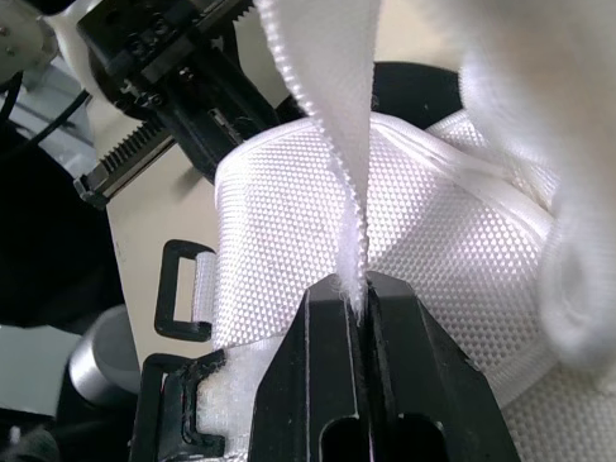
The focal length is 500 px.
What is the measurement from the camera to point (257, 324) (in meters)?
0.115

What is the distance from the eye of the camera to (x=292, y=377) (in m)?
0.067

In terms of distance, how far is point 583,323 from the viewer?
9.0 centimetres

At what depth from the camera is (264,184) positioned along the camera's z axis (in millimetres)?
135

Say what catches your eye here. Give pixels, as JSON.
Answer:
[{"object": "white webbing strap", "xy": [319, 98]}]

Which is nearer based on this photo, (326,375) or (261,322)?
(326,375)

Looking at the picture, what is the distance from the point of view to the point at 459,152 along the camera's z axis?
0.409ft

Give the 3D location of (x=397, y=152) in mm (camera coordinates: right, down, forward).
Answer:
(24, -20, 130)

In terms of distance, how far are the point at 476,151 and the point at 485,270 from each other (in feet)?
0.124

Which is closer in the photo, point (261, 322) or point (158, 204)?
point (261, 322)

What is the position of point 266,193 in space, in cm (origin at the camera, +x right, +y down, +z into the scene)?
(-1.1, -1.0, 13.4)

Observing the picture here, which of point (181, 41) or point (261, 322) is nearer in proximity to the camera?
point (261, 322)

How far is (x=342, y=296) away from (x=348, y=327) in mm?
14

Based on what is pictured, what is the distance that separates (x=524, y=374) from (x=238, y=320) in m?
0.064

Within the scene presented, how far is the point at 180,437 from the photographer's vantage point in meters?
0.104

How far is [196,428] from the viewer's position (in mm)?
106

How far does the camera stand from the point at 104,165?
0.631 ft
